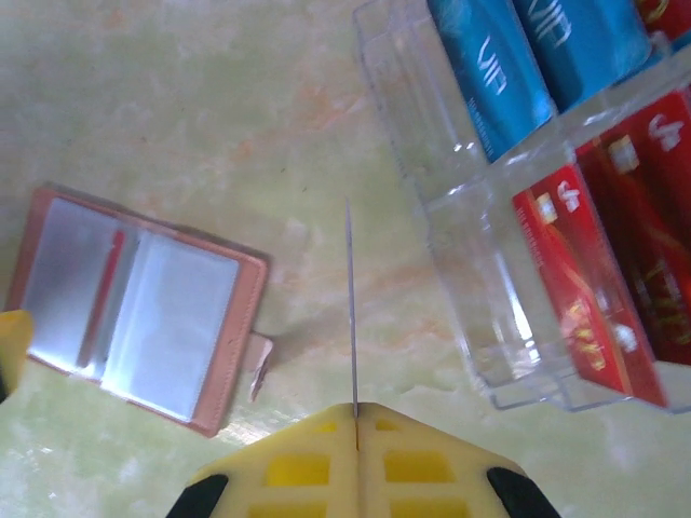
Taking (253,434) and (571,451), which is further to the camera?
(253,434)

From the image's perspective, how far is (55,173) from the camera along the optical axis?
0.263m

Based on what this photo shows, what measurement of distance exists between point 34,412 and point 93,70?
8.59 inches

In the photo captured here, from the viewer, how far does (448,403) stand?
218 millimetres

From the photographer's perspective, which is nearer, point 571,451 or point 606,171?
point 606,171

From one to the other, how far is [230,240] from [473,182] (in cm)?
13.7

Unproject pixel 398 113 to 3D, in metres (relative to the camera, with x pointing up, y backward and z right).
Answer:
(0.078, -0.225, 0.027)

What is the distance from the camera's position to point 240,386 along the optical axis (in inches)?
9.32

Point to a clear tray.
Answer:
[454, 216]

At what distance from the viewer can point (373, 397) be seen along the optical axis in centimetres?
22.5

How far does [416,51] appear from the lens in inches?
8.83

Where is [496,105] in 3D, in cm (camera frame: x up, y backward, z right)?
(6.3, -17.1, 6.0)

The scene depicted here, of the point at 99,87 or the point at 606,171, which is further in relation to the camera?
the point at 99,87

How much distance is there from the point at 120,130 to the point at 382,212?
170 mm

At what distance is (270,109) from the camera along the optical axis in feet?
0.783

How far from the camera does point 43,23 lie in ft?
0.876

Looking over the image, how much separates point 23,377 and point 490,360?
0.285 meters

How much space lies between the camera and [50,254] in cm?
25.8
